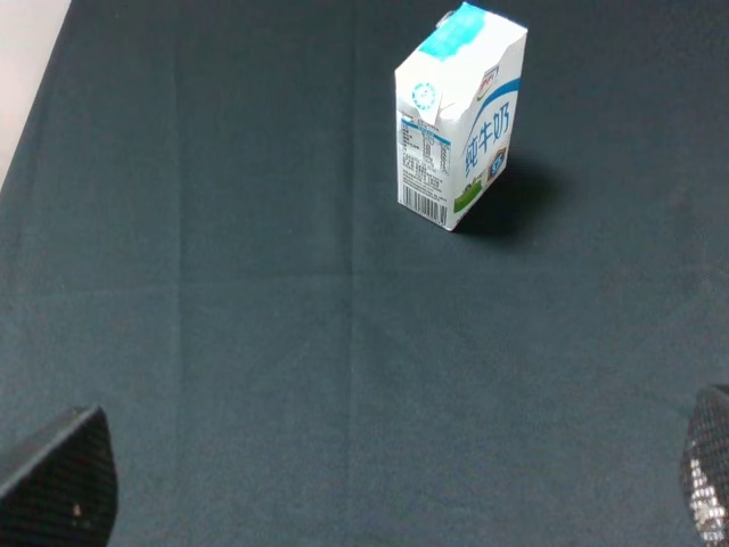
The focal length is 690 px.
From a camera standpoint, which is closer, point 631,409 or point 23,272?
point 631,409

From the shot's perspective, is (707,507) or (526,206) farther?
(526,206)

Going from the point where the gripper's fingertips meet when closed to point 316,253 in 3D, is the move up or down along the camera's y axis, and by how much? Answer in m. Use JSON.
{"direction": "up", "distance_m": 0.044}

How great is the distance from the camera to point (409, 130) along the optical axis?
370mm

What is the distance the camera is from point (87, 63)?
0.492 metres

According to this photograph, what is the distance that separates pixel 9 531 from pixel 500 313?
1.072ft

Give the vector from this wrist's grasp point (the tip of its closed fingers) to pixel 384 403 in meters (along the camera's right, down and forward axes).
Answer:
(0.004, 0.036, 0.236)

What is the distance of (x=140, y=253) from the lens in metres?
0.410

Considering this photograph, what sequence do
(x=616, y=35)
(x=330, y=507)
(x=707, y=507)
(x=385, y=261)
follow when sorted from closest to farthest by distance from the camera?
(x=707, y=507)
(x=330, y=507)
(x=385, y=261)
(x=616, y=35)

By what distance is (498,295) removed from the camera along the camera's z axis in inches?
15.45

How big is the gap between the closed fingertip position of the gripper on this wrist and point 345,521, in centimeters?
22.5

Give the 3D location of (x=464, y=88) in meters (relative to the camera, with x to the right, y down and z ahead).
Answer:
(0.046, -0.093, 0.341)

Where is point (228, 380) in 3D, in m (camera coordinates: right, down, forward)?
(-0.076, 0.054, 0.369)

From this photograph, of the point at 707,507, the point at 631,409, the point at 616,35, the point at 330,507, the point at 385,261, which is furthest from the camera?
the point at 616,35

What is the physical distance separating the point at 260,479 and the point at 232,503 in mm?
17

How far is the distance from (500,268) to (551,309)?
0.038 metres

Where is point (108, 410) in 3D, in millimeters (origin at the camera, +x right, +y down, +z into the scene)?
(-137, 69, 363)

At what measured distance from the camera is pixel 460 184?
1.256 ft

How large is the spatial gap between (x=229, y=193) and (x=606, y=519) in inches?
11.00

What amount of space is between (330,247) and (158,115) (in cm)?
15.9

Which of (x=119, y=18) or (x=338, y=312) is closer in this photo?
(x=338, y=312)

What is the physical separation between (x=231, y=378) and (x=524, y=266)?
0.177 m

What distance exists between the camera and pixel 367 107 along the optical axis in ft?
1.533

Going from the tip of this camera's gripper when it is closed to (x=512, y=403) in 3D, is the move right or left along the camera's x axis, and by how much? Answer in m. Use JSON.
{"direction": "right", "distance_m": 0.070}

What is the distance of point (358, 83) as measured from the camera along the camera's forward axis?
47.9cm

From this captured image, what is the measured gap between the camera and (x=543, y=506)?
13.11 inches

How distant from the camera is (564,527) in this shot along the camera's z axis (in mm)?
328
